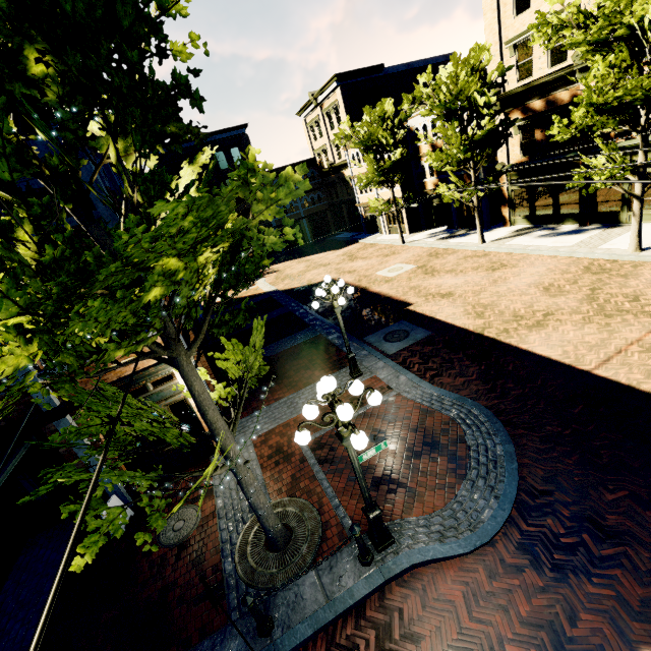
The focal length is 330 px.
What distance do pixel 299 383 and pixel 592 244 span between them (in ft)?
51.1

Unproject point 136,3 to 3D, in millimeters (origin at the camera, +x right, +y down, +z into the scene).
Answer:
(-1260, -2150, 2174)

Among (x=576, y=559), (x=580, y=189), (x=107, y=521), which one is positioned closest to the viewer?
(x=107, y=521)

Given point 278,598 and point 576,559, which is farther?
point 278,598

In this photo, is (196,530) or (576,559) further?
(196,530)

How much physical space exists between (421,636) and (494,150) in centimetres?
2112

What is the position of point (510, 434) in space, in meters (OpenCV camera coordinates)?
(4.29, 2.54, 7.56)

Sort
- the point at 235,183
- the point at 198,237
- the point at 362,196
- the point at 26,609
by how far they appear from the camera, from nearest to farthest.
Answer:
the point at 235,183 < the point at 198,237 < the point at 26,609 < the point at 362,196

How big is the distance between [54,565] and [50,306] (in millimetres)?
8868

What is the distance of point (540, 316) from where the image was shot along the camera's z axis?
11.6m

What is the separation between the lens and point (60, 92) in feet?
9.17

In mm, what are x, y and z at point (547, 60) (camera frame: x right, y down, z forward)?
(11597, -13826, 16984)

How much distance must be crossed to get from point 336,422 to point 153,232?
3.60 metres

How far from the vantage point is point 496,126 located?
1708cm

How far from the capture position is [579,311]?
11.2 meters

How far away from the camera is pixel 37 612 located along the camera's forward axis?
6.76 meters

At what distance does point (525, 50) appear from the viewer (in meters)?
17.8

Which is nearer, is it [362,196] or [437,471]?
[437,471]

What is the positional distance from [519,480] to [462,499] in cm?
123

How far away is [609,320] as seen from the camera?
1027cm

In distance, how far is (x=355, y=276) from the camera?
23141mm

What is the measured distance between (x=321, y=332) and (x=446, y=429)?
8.38 meters

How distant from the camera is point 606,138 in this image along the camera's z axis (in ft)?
53.1
